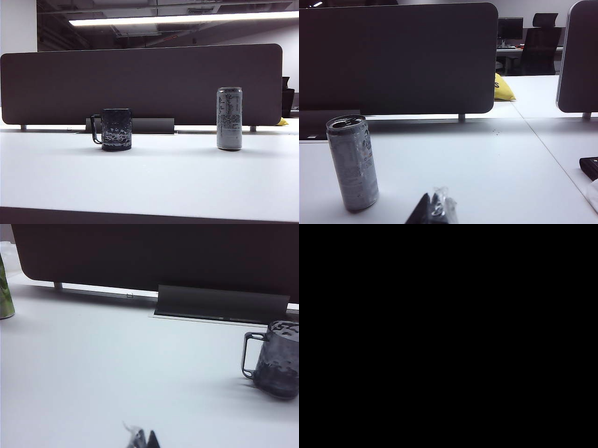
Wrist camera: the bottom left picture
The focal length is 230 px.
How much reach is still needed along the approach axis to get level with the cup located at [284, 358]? About 216 millimeters, forward only.
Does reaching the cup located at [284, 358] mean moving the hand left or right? Looks like right.
